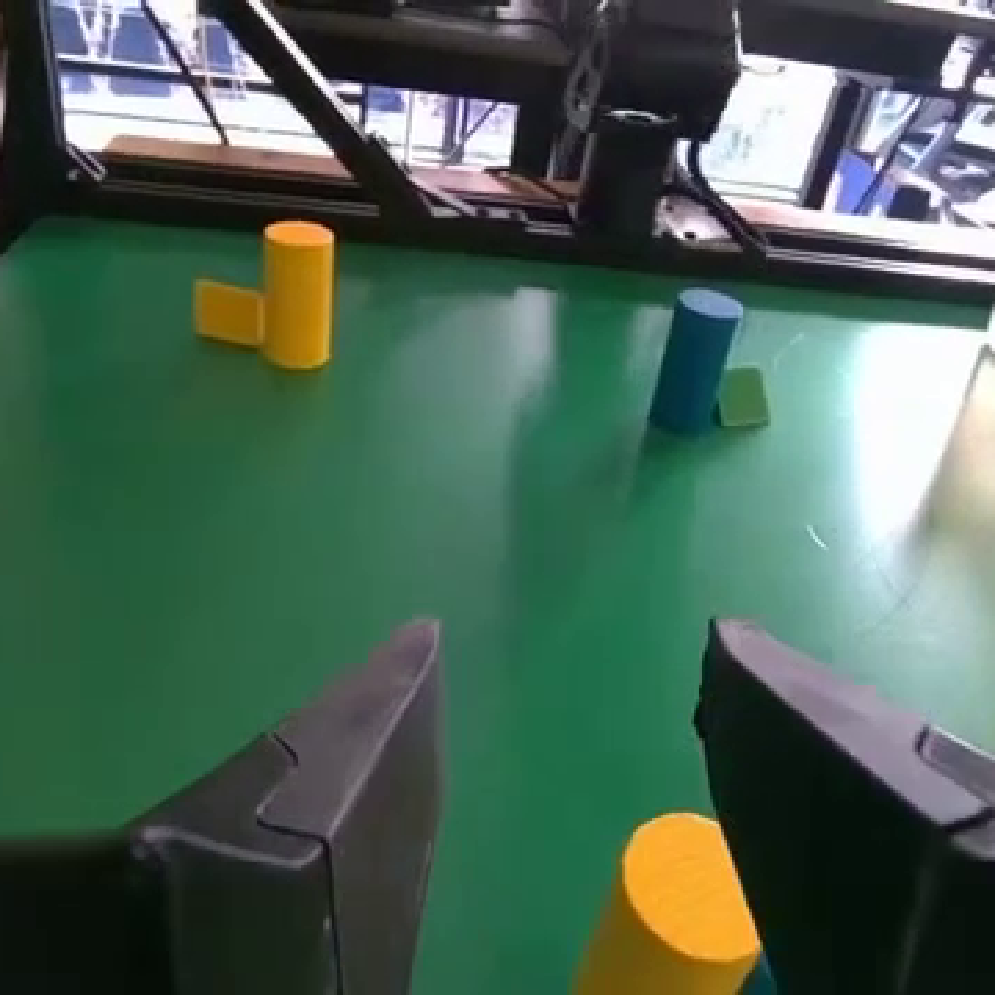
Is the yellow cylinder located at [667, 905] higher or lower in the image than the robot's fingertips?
lower

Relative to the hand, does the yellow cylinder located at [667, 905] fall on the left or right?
right

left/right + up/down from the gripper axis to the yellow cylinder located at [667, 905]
18 millimetres to the right; 68 millimetres down

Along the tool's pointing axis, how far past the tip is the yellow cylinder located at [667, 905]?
29 millimetres

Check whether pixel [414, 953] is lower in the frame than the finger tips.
yes

